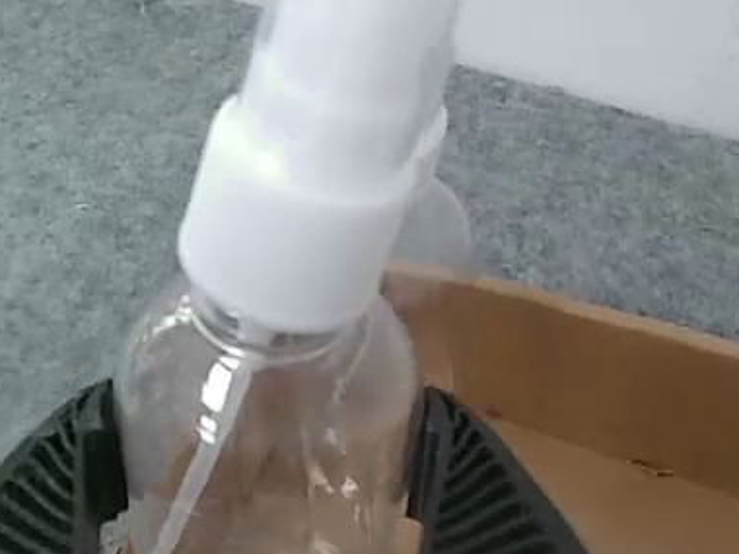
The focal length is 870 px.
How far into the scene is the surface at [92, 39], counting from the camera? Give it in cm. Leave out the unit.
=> 40.0
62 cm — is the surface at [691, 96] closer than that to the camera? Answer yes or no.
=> yes
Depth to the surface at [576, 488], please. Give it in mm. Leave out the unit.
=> 242
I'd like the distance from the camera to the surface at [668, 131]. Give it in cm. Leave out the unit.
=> 34.9
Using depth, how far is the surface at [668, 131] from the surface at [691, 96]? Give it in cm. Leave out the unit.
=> 1.5
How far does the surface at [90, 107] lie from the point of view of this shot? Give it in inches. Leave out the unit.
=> 14.3
